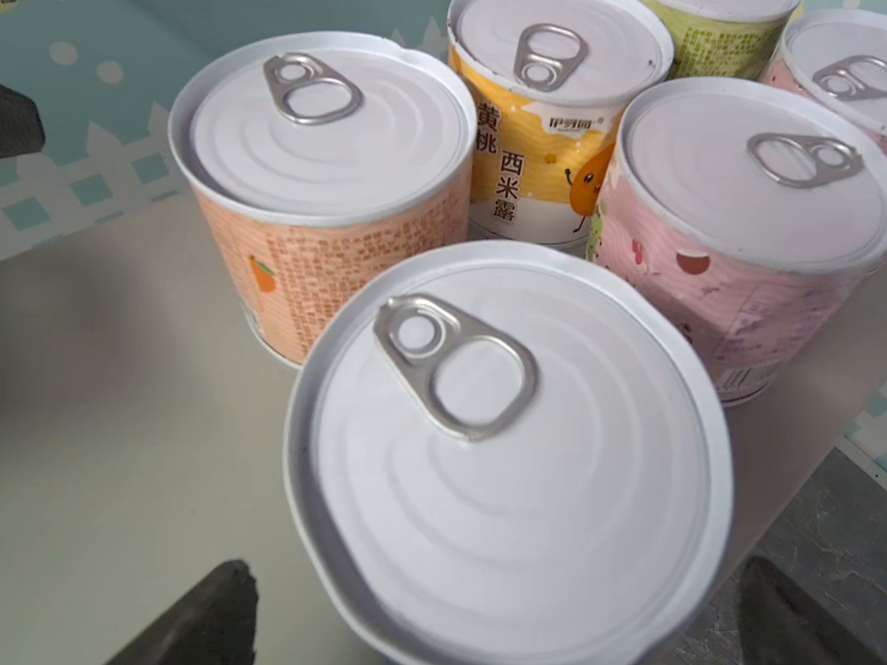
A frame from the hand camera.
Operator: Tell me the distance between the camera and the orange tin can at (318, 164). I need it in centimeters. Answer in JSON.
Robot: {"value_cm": 12.5}
